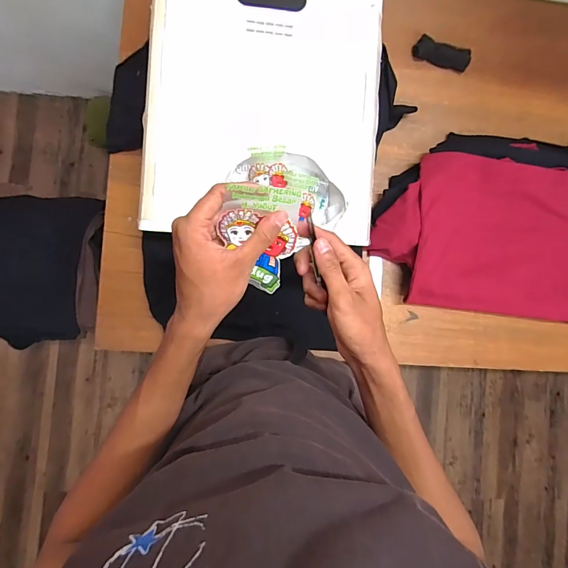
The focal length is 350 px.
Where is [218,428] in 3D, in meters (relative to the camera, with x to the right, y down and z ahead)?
(-0.057, 0.127, 0.310)

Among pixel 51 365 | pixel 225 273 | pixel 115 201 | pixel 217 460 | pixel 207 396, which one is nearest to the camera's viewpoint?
pixel 217 460

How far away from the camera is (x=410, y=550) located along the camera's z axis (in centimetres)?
21.1

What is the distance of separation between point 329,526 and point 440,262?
2.095ft

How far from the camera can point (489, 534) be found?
1.634m

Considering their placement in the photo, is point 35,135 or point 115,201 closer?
point 115,201

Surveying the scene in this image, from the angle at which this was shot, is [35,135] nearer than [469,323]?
No

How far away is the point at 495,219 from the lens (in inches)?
30.51

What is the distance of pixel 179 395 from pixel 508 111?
3.076 feet

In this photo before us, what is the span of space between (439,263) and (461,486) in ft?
4.515

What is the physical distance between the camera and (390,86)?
2.421 feet

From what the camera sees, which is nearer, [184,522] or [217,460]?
[184,522]

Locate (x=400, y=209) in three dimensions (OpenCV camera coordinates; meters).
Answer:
(0.240, -0.154, 0.726)

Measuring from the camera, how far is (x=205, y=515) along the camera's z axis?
221 mm

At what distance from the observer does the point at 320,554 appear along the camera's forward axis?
200 mm

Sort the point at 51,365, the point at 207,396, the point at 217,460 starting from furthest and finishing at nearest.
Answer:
the point at 51,365
the point at 207,396
the point at 217,460

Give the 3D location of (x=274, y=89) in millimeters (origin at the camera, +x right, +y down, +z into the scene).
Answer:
(-16, -341, 619)

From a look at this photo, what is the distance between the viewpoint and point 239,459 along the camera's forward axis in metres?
0.275

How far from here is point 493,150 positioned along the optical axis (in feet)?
2.696

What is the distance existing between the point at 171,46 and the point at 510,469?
202.4cm

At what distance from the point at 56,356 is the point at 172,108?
127.7cm

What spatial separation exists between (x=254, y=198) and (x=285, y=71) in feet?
1.388

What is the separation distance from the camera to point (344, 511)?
23.2cm
